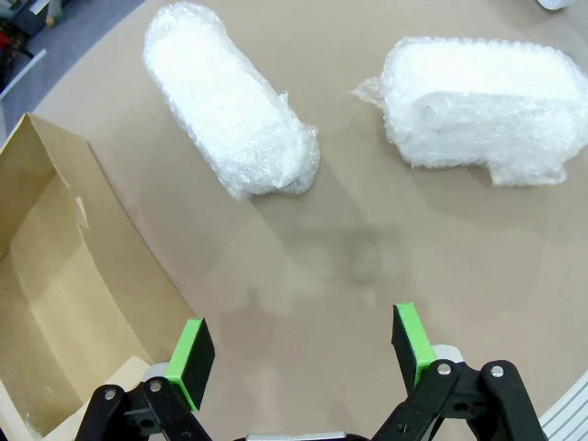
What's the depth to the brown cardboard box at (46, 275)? Looks like 28.7 centimeters.
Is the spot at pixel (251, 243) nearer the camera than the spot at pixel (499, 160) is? No
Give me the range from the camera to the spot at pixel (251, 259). Roughly 25.7 centimeters from the viewpoint.
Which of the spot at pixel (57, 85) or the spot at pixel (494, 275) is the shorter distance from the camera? Closer: the spot at pixel (494, 275)
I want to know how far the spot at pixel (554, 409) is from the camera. 20.0 centimeters or so.
